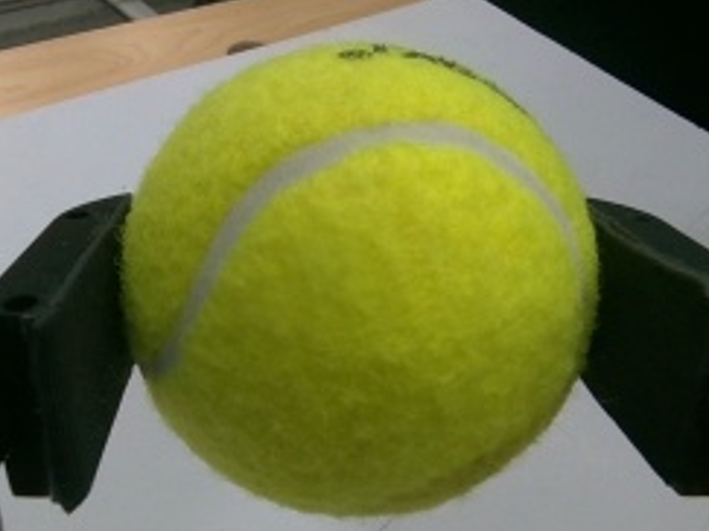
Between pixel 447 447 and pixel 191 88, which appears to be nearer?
pixel 447 447

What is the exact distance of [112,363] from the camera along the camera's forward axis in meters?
0.088

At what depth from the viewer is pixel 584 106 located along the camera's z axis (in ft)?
1.743

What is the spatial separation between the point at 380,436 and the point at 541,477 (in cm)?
23.4

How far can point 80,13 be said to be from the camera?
1.842 m

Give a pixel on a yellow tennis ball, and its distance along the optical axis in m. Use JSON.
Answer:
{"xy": [357, 272], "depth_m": 0.060}

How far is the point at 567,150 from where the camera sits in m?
0.473

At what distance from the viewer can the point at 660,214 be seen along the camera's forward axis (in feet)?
1.455

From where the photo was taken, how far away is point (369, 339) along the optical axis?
0.061m

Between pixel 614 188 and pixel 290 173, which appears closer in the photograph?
pixel 290 173

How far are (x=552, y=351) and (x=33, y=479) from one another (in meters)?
0.064

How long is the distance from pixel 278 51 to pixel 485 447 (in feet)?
1.476

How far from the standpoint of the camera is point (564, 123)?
1.645 feet

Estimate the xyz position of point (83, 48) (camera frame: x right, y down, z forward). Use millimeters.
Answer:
(-200, -160, 459)

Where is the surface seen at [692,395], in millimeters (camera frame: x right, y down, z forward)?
(43, 17, 82)

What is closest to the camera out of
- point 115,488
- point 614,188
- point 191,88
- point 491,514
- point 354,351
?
point 354,351

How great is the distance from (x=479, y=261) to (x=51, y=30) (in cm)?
199.6

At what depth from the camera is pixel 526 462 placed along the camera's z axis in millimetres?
277
